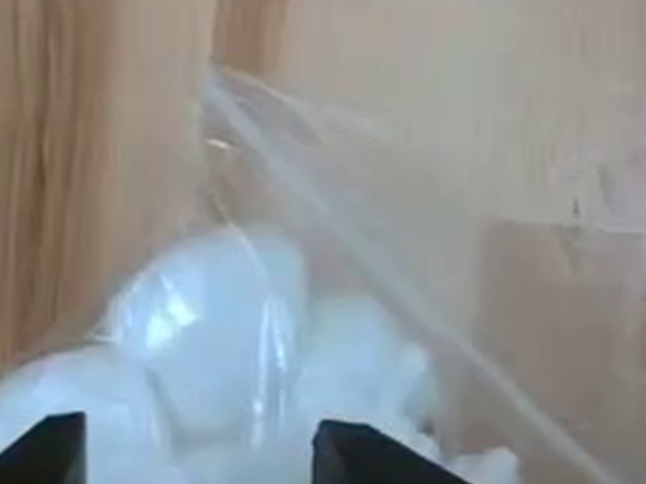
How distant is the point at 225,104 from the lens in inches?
5.71

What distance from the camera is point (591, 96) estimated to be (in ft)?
0.49

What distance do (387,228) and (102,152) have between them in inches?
1.82

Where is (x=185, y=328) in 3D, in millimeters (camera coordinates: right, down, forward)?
(-21, 13, 137)

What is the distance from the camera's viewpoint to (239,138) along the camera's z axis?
145mm

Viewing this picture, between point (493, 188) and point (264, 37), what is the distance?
4.2 centimetres

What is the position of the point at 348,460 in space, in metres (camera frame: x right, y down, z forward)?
(0.002, 0.022, 0.094)

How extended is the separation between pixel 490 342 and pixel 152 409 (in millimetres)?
52

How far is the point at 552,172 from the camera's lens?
0.15 metres

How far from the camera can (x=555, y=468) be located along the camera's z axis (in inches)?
5.74

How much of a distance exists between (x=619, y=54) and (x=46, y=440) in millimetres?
104

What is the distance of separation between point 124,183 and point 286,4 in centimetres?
3.8

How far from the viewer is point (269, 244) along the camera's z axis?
0.14 m

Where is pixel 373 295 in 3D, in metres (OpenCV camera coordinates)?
(0.007, 0.008, 0.145)

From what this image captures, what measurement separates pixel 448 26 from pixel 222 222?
0.04 metres

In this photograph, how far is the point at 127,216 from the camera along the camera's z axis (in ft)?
0.47

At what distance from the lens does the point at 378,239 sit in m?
0.15

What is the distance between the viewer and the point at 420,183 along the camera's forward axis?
0.15 meters
